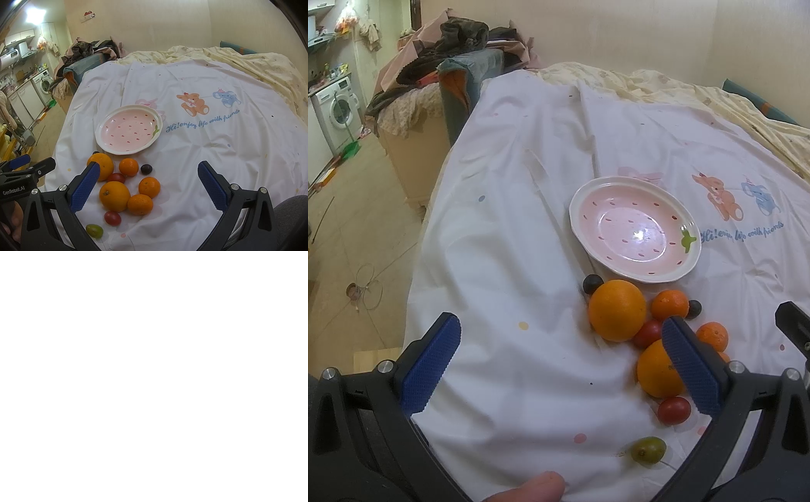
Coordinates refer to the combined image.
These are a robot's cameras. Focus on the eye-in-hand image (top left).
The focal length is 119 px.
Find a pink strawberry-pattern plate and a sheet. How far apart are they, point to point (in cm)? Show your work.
Pink strawberry-pattern plate: pixel (104, 144), depth ≈ 30.2 cm
Sheet: pixel (212, 154), depth ≈ 25.4 cm
Gap in the image plane ≈ 27.3 cm
Depth gap = 30.2 − 25.4 = 4.8 cm
Distance = √(gap in the image plane² + depth gap²) = √(27.3² + 4.8²) = 27.7 cm
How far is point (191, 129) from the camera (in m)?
0.315
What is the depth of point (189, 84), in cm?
49.6
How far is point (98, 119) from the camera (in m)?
0.391
